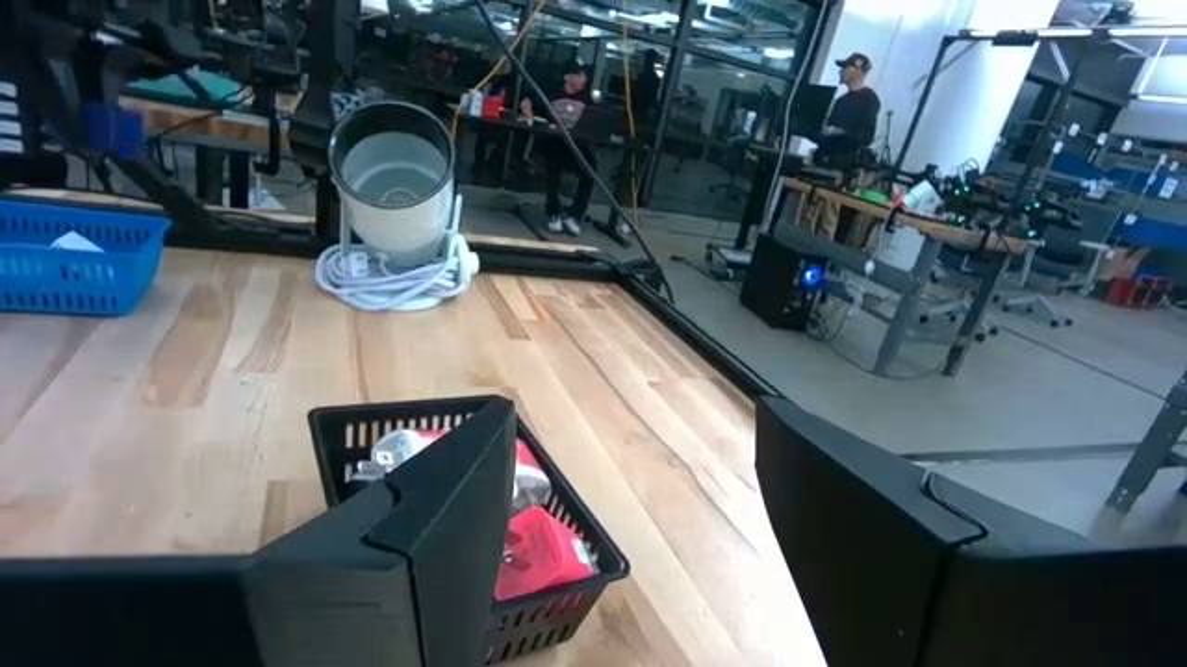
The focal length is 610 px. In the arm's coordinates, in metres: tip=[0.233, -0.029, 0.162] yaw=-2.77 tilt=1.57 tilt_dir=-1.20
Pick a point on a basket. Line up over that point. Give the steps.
Basket: pixel (538, 619)
Spot straight below the gripper: below the image
Gap right in the image ≈ -0.008 m
Gap up in the image ≈ 0.100 m
Image right, in the arm's axes = (cos(yaw), sin(yaw)) = (cos(-2.77), sin(-2.77)) = (-0.932, -0.363)
Image up, in the arm's axes = (-sin(yaw), cos(yaw)) = (0.363, -0.932)
Move = gap right × image right + gap up × image up = -0.008 × (-0.932, -0.363) + 0.100 × (0.363, -0.932) = (0.044, -0.090) m
New position = tip + move = (0.233, -0.029) + (0.044, -0.090) = (0.277, -0.119) m
Distance to move = √(0.044² + (-0.090)²) = 0.100 m
Lined up before moving (within 0.02 m)? 0.100 ≥ 0.02, so no
